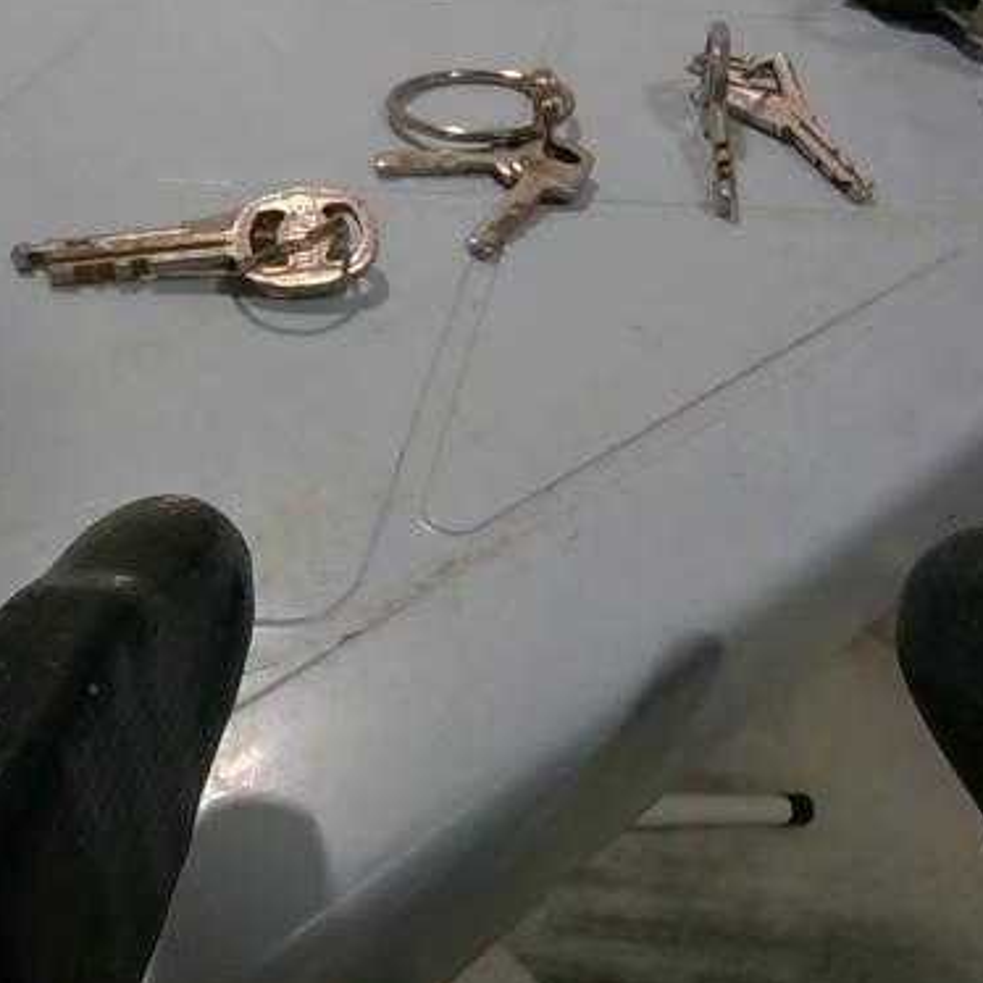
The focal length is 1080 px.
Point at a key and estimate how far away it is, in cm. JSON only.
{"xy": [298, 243], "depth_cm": 18.7}
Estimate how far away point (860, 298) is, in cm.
19.9
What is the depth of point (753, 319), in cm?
19.2
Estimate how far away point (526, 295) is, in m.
0.19
